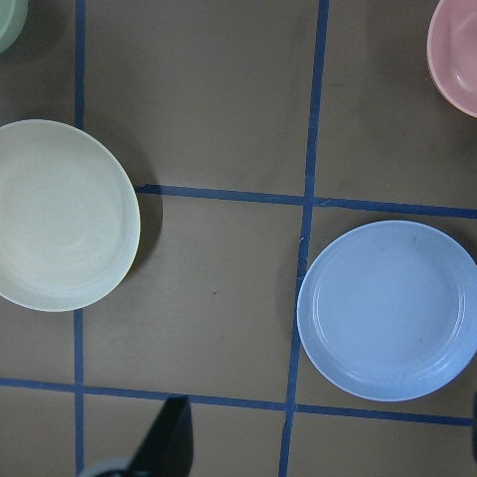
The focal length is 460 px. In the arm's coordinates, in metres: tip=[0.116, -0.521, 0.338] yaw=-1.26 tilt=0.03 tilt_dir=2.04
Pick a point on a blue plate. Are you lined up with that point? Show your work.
Blue plate: at (393, 310)
Going straight down, the gripper lands at: (315, 258)
Offset right in the picture ≈ 0.085 m
Offset up in the picture ≈ -0.064 m
Picture right, in the arm's axes = (cos(yaw), sin(yaw)) = (cos(-1.26), sin(-1.26)) = (0.306, -0.952)
Picture up, in the arm's axes = (-sin(yaw), cos(yaw)) = (0.952, 0.306)
Move = offset right × picture right + offset up × picture up = 0.085 × (0.306, -0.952) + (-0.064) × (0.952, 0.306) = (-0.035, -0.101) m
Goal = tip + move = (0.116, -0.521) + (-0.035, -0.101) = (0.081, -0.622) m
Length of the move = √((-0.035)² + (-0.101)²) = 0.107 m
Lined up (within 0.02 m)? 0.107 ≥ 0.02, so no
